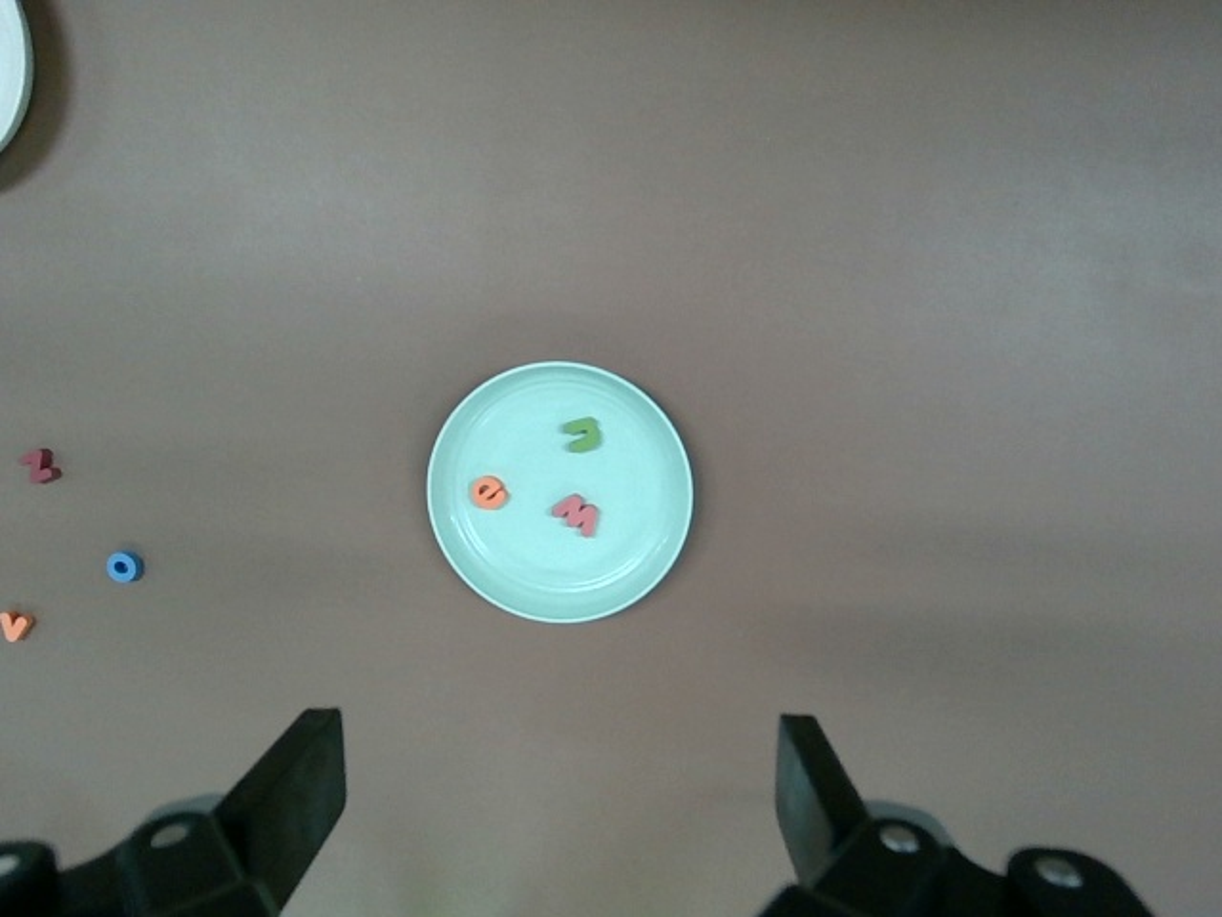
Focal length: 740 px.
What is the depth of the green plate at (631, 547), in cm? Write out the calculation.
Actual size ≈ 20.0 cm
Opposite edges: (426, 492), (694, 492)
Apparent size = 694 - 426 = 268 px
Distance from the camera = focal length · actual size / apparent size = 740 · 20.0 / 268 = 55.2 cm
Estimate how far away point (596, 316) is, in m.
0.550
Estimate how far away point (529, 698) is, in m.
0.607
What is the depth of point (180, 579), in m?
0.608
